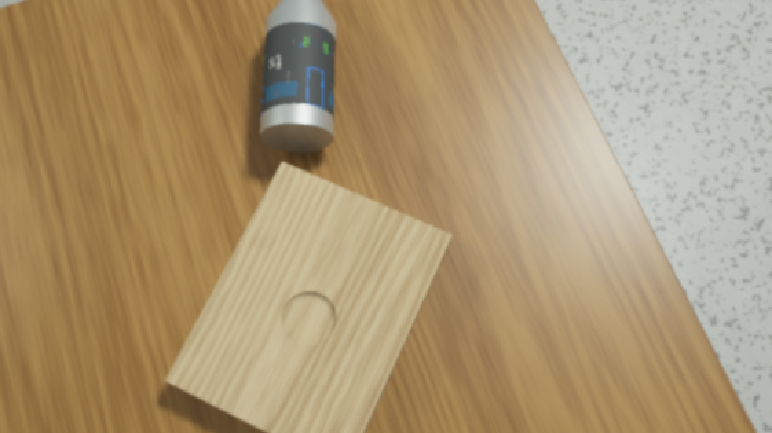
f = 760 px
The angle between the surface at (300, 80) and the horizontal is 11 degrees.
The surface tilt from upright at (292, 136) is 0 degrees.
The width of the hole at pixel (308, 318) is 1.5 inches.
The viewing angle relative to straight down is 18 degrees.
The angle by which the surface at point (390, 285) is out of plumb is 90 degrees.
